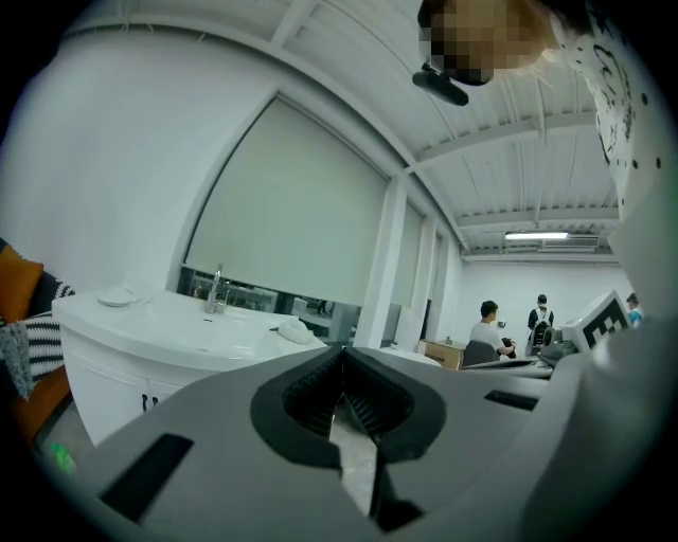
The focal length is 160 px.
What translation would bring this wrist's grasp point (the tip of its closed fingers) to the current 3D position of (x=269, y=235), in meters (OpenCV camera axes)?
(-0.495, -0.289, 0.924)

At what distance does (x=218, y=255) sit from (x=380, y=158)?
180.5 cm

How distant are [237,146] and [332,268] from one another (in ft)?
3.89

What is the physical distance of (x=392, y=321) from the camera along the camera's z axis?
90.16 inches

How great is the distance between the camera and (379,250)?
1670 millimetres

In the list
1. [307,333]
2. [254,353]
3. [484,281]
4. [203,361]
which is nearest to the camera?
[203,361]

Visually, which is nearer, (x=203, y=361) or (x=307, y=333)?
(x=203, y=361)

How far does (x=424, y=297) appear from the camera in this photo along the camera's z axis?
2.13 meters

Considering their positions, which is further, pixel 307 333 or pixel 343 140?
pixel 343 140

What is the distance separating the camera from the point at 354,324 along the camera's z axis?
199.2cm

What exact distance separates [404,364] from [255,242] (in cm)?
111.1

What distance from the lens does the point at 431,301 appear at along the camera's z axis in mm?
2742

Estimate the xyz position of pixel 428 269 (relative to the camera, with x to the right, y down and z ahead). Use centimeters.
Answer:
(130.5, -0.4, 219.3)

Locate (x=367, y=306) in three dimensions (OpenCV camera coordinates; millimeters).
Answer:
(272, 377, 1594)

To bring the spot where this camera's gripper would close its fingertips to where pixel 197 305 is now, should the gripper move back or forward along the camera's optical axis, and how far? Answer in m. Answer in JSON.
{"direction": "forward", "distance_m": 0.520}

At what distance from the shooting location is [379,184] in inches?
67.70

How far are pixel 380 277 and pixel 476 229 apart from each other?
2.69m

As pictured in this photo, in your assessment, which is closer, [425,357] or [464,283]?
[425,357]

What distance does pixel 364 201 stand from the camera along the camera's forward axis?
1577 mm

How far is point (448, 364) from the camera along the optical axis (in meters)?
1.47

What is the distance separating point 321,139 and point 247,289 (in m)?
1.63

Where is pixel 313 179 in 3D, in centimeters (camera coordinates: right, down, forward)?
(-22.6, -74.8, 120.7)

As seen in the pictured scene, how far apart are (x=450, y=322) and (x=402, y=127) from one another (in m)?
3.76

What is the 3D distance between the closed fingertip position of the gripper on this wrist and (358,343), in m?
1.59

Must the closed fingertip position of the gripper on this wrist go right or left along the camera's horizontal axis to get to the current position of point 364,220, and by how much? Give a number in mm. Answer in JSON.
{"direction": "right", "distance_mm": 243}

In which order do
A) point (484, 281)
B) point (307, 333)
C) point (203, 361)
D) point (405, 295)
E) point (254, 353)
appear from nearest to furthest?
point (203, 361)
point (254, 353)
point (307, 333)
point (405, 295)
point (484, 281)

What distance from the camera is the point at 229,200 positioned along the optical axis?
85.3 centimetres
